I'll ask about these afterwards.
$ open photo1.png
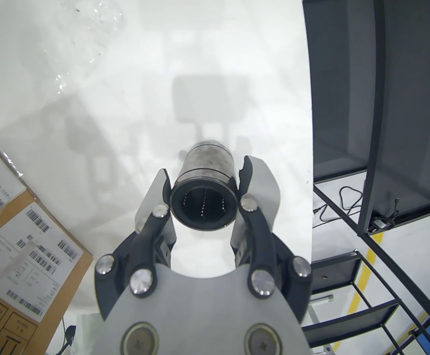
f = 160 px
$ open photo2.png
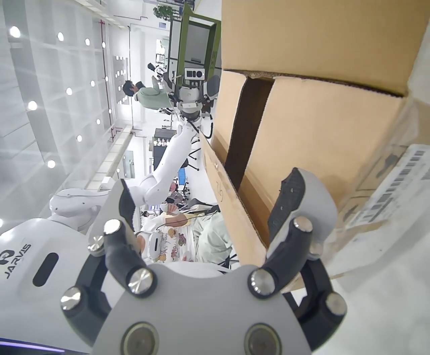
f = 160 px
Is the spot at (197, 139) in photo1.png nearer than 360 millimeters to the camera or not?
Yes
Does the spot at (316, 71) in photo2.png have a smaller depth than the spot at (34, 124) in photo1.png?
Yes
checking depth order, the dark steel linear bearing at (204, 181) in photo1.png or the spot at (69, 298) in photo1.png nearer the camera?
The dark steel linear bearing at (204, 181) in photo1.png
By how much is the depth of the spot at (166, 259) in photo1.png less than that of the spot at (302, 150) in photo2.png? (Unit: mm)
50 millimeters
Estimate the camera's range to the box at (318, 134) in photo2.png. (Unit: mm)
Around 115 millimeters
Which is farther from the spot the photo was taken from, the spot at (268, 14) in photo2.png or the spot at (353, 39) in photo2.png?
The spot at (268, 14) in photo2.png
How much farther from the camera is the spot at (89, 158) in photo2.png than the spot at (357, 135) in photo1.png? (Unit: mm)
4806 millimeters
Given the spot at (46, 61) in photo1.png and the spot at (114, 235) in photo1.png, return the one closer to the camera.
The spot at (46, 61) in photo1.png
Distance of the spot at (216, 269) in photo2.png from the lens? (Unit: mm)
Around 499 millimeters
